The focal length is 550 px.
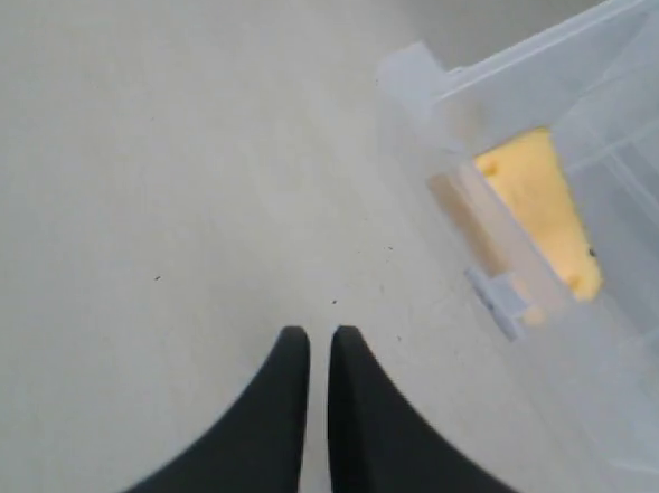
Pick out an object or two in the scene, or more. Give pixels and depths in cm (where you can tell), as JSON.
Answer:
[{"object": "pulled-out clear drawer", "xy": [556, 37]}, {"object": "tabletop", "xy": [140, 142], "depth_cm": 34.5}]

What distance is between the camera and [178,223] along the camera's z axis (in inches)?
12.75

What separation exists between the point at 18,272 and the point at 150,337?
79 millimetres

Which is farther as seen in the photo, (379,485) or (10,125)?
(10,125)

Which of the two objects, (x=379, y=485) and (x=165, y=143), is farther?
(x=165, y=143)

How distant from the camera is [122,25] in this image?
0.39m

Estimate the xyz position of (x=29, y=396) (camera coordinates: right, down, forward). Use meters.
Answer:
(-0.143, 0.071, 0.269)

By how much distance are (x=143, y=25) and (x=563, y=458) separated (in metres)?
0.38

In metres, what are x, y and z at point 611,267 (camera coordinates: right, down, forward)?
(0.183, 0.014, 0.361)

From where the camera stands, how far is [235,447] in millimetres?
73

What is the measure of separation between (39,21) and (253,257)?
23.1 centimetres

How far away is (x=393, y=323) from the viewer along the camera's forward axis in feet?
1.04

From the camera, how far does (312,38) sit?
1.358ft

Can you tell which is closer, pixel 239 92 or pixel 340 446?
pixel 340 446

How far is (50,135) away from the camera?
337 millimetres

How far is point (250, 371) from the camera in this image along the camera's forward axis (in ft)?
0.95

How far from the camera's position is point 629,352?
336 millimetres

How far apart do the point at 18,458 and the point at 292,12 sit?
1.126ft
